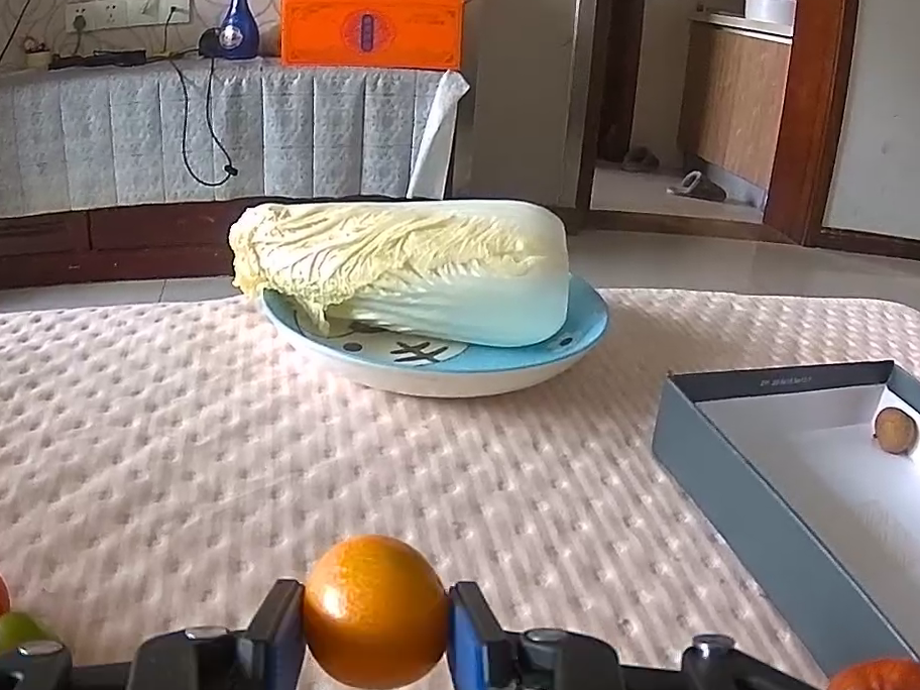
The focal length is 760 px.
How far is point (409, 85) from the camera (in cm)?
157.5
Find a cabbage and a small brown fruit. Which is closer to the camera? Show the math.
Cabbage: at (460, 271), depth ~ 40.4 cm
Small brown fruit: at (892, 431), depth ~ 35.7 cm
Comparison: 35.7 < 40.4
Closer: small brown fruit
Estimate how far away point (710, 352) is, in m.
0.467
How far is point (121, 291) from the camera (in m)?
1.704
